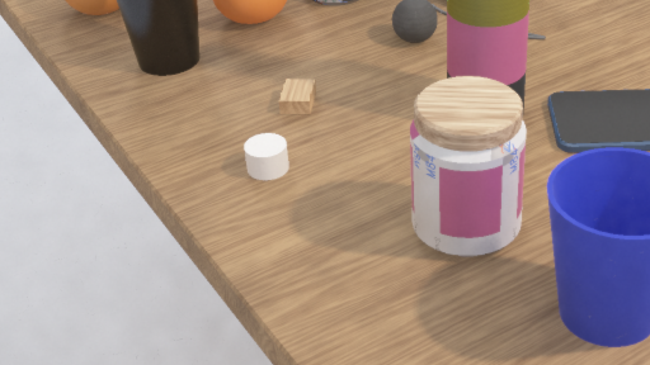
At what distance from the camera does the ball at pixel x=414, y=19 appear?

~862 mm

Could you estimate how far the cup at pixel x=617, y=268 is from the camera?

~537 mm

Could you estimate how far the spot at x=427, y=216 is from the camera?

~647 mm

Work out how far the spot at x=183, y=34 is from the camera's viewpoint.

~854 mm

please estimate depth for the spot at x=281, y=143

~741 mm

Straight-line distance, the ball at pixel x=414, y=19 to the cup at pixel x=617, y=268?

~382 mm

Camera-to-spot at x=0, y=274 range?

~1662 mm

